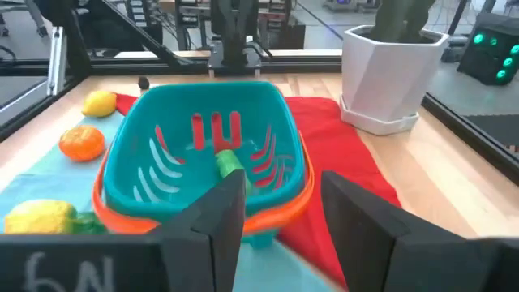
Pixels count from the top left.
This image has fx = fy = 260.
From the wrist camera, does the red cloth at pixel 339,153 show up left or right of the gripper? Right.
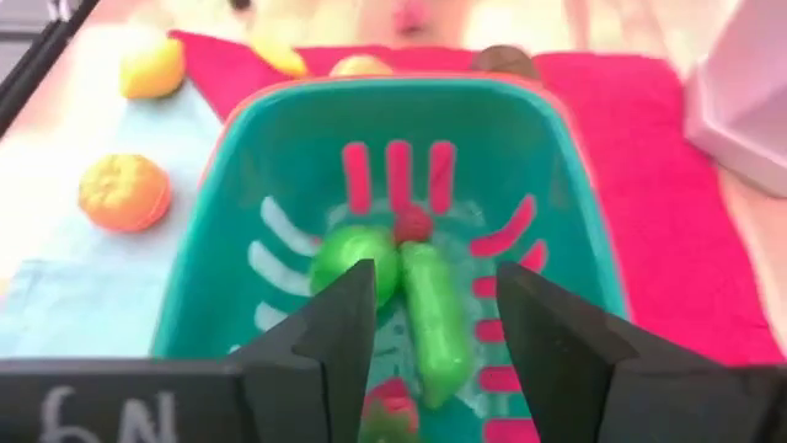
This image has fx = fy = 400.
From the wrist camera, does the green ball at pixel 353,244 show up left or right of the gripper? Left.
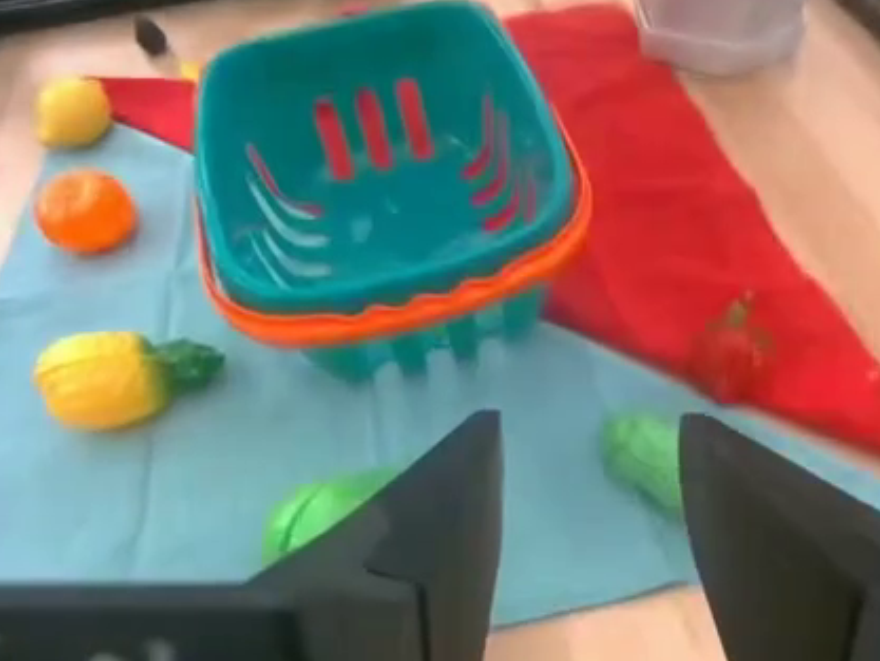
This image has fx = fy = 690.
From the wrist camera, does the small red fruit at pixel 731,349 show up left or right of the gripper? Right.
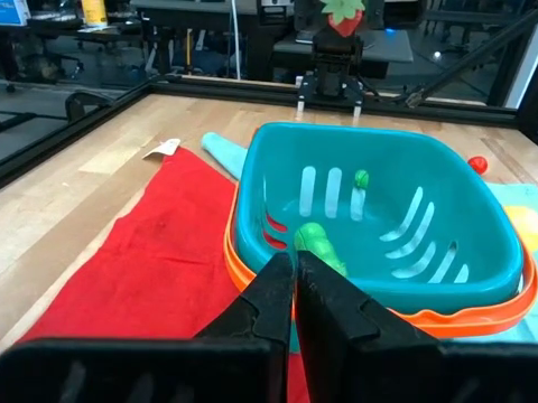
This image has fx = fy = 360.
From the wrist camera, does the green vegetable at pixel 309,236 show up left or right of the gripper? Right.
